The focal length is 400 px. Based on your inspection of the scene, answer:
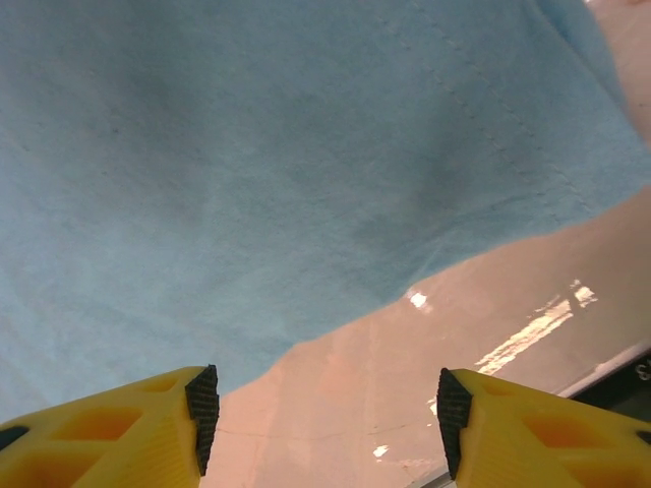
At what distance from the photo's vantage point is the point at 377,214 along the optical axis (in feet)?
0.37

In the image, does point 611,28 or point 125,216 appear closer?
point 611,28

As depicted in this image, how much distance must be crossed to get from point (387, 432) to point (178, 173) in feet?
0.51

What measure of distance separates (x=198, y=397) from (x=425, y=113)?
3.12 inches

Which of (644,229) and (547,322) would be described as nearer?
(644,229)

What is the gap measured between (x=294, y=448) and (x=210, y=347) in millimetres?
95

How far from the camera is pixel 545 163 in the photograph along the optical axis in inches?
3.77

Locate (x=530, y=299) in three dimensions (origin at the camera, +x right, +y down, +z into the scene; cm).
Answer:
(6.5, 1.7, 12.5)

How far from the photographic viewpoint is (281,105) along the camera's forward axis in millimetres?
95

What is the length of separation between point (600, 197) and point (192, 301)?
0.429ft

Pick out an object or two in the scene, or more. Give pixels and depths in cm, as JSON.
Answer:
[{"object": "blue hem", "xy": [335, 322], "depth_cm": 14.4}]

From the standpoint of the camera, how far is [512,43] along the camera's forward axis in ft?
0.26

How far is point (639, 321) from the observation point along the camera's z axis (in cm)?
12.5

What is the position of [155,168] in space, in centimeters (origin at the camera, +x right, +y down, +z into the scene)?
(-4.7, -2.1, 11.1)

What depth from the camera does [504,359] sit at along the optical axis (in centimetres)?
14.6

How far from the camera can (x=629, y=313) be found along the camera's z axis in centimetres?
12.4

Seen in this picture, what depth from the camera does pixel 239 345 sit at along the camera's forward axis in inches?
6.33
